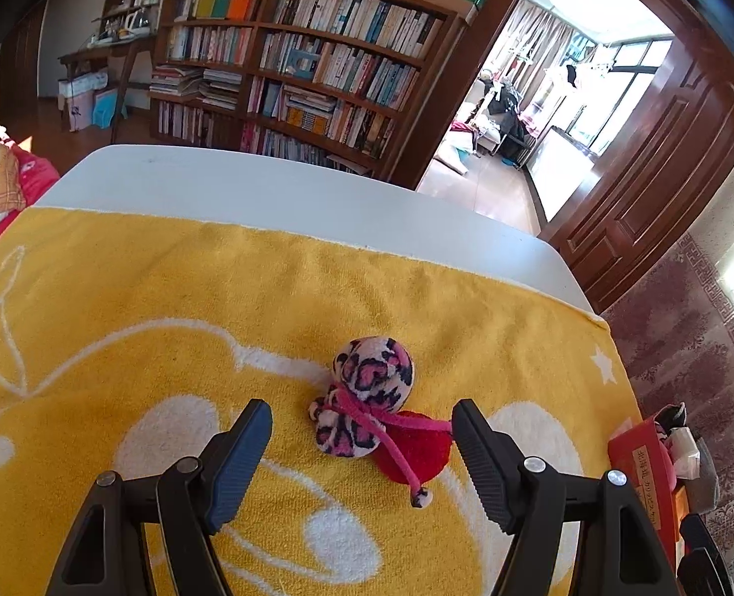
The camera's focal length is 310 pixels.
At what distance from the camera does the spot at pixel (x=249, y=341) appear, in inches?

6.9 inches.

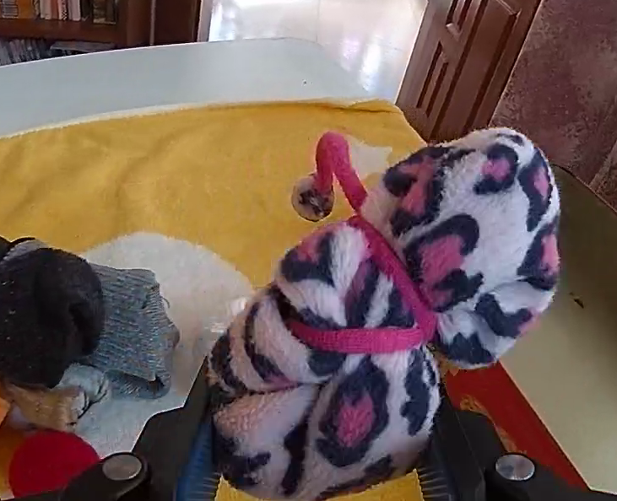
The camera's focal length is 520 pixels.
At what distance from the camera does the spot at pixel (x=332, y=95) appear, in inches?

19.5 inches.

